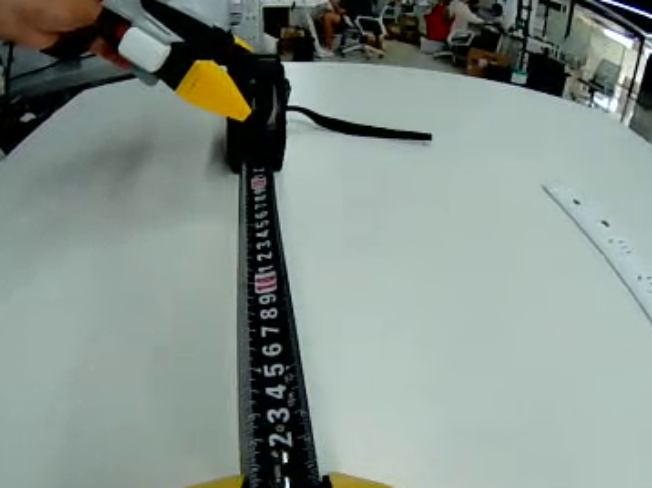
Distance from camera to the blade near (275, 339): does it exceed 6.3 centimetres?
yes
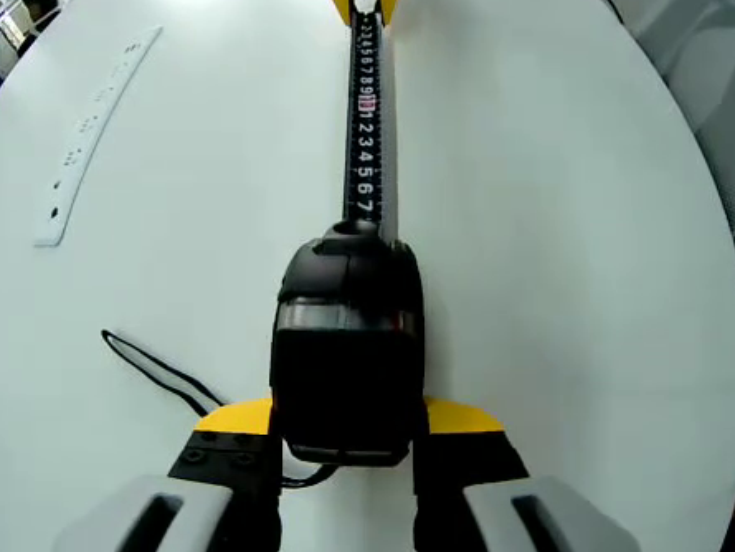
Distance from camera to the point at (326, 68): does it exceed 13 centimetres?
yes
